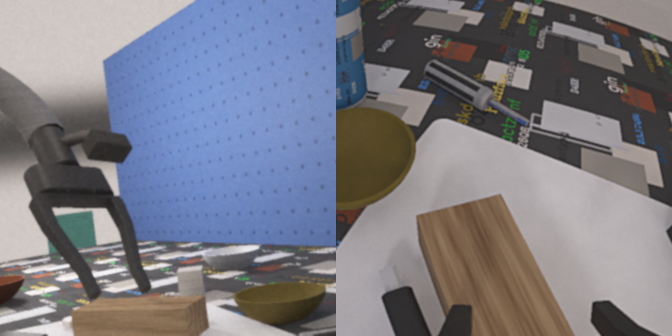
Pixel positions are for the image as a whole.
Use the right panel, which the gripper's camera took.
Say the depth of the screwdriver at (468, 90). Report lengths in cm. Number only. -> 28.1
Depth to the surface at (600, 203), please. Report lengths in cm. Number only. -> 24.4
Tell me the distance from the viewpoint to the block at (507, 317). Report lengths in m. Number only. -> 0.145
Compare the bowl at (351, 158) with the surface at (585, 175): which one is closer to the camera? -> bowl at (351, 158)
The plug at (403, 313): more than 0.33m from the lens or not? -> no
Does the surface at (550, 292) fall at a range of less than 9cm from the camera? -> no
